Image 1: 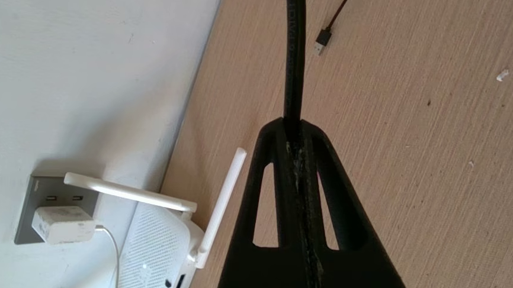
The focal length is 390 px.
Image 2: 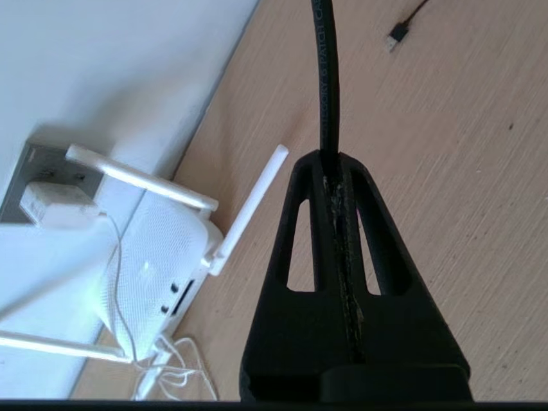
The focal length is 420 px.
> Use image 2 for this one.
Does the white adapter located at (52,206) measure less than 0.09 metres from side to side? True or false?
True.
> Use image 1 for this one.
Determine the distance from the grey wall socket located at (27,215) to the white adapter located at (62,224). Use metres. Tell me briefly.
Close to 0.045 metres.
